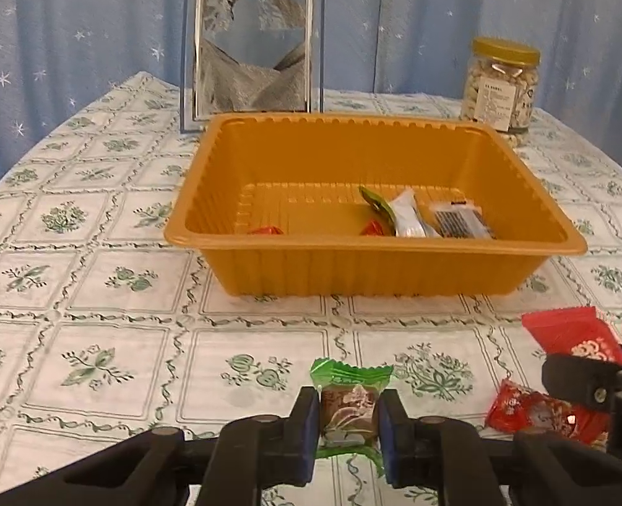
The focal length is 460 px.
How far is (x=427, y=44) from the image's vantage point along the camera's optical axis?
2.627ft

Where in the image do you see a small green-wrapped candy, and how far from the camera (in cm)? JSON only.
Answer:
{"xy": [348, 412], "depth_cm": 13.8}

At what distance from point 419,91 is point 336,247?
68.3 centimetres

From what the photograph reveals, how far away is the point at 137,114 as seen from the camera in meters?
0.627

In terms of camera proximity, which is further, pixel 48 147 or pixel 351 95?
pixel 351 95

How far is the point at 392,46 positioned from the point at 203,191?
0.589 metres

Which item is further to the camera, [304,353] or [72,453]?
[304,353]

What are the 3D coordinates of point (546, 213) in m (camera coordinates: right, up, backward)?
(0.173, 0.032, -0.309)

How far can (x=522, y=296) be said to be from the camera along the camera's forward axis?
1.057 ft

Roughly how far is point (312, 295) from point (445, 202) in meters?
0.156

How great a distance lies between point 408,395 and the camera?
0.248 metres

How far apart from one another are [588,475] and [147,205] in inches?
16.05

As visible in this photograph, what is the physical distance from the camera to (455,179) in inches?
17.47

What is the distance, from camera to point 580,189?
18.89 inches

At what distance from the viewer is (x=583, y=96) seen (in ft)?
2.804

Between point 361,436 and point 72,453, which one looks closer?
point 361,436

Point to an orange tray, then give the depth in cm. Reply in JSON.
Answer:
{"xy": [375, 258], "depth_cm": 28.1}

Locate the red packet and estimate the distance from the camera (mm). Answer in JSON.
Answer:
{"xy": [570, 331], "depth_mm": 174}

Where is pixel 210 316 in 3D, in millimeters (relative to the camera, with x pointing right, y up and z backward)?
(-67, -41, -299)

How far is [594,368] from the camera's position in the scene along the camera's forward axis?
0.141 meters
